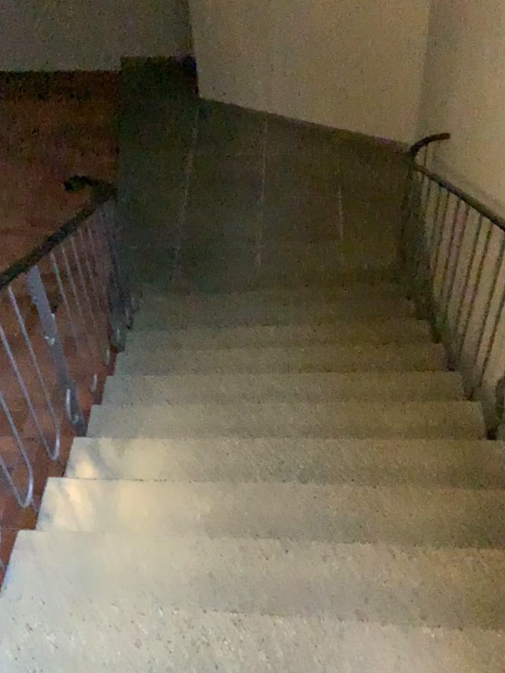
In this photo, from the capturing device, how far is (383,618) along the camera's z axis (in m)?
2.18

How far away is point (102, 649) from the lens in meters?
2.08

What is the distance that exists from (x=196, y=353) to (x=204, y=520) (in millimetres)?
1588

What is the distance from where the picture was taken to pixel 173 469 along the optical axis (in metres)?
3.04

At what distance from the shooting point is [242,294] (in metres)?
4.95

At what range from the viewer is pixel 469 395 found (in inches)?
138

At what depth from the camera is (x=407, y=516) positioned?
267 cm

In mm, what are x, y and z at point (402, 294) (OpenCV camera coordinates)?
(875, -243, 4816)

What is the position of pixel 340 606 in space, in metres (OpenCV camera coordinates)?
(0.24, 0.73, 2.22)

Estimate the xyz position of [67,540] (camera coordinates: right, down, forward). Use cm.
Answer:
(-58, 64, 260)

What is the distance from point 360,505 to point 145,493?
2.42 ft

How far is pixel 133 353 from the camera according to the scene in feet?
13.7

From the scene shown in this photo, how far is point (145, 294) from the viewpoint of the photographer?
195 inches

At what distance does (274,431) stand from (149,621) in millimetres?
1246

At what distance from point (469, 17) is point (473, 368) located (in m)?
1.89

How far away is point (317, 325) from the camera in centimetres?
447
